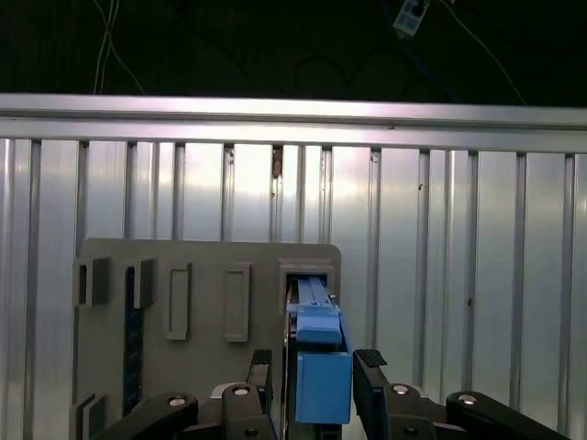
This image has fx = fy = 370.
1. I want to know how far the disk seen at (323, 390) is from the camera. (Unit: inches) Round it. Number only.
5
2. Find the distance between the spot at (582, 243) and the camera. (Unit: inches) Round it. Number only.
12
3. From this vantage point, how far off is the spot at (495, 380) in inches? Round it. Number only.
12
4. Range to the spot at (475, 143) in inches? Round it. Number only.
12
